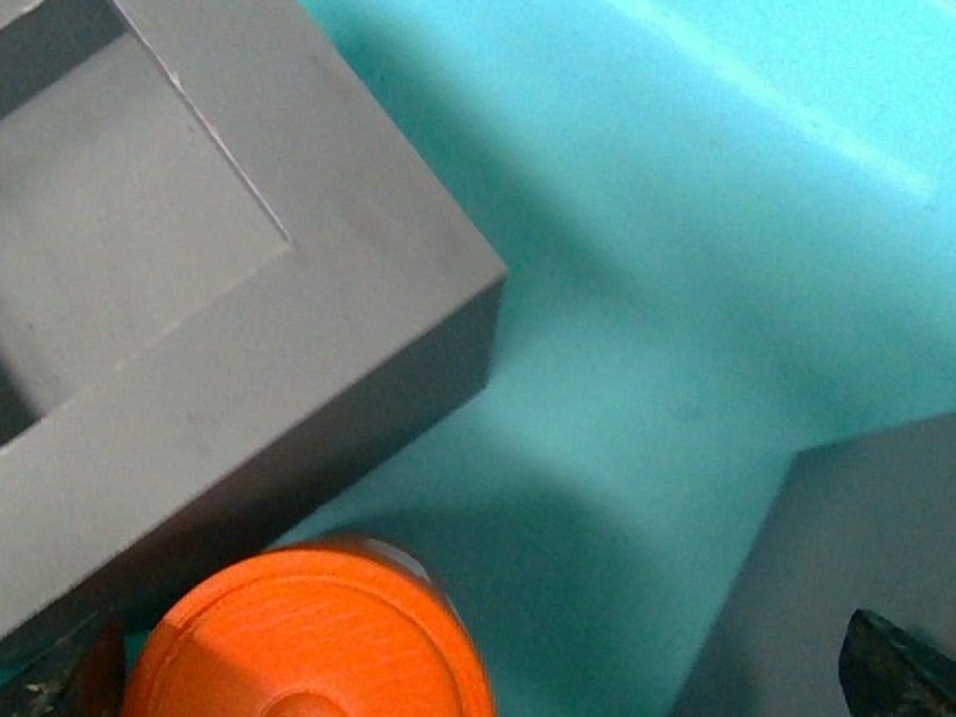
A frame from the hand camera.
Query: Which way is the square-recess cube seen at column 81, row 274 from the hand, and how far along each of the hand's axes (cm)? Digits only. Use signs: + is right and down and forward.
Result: [-5.4, -2.7, 4.6]
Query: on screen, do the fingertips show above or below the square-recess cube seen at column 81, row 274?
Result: below
